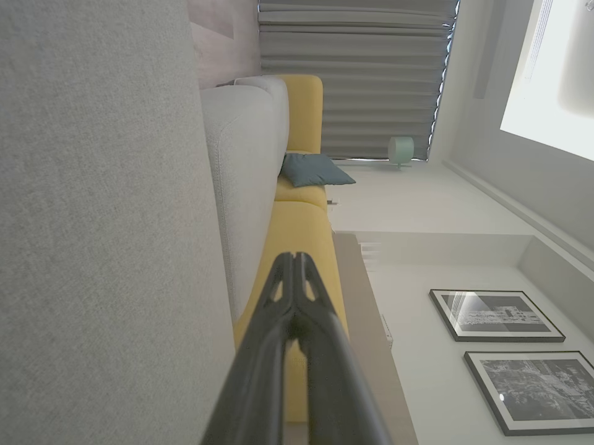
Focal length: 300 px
> Let me know the depth of the teal pillow at (315,170). Tell me briefly.
Approximately 203.3 cm.
> As seen in the photo, which lies farther from the camera: pixel (64,225) or pixel (352,230)? Tell me briefly.
Looks like pixel (352,230).
> Estimate how far pixel (352,230) lies from the teal pillow at (315,170) in the physical scene. Tell me briefly.
Somewhere around 49.4 cm.
> what is distance of pixel (288,123) to the camera
Tell me briefly.
Somewhere near 239.8 cm.
> Estimate the camera's range to pixel (18,240). Tell me briefly.
Somewhere near 13.5 cm.
> Order pixel (586,303) and pixel (218,258) by distance to the camera: which is closest? Tell me briefly.
Pixel (218,258), by the look of it.
> Is pixel (195,292) at less than 90 cm from the camera? Write 1 for yes and 0 for no.
1
> Give me the direct distance from pixel (288,123) to pixel (195,292). Tell me briefly.
222.6 cm or so.
